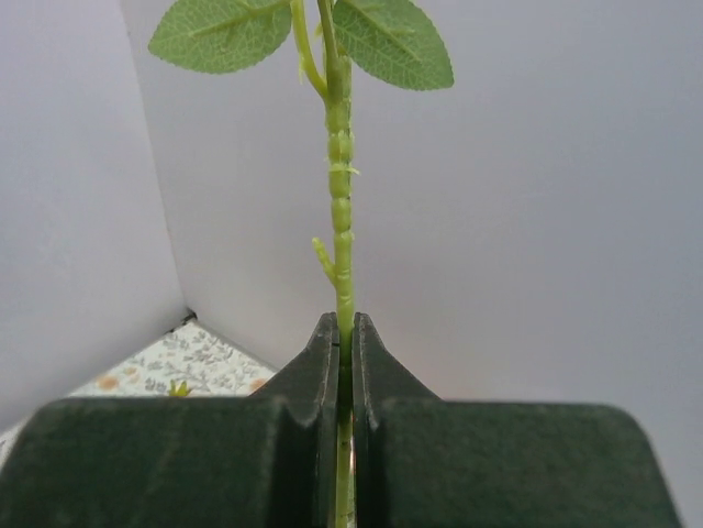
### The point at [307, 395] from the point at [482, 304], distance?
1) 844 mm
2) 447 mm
2)

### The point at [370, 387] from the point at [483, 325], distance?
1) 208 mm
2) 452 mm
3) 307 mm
2)

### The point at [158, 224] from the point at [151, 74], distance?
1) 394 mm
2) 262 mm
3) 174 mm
2)

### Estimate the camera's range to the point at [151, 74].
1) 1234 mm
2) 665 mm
2)

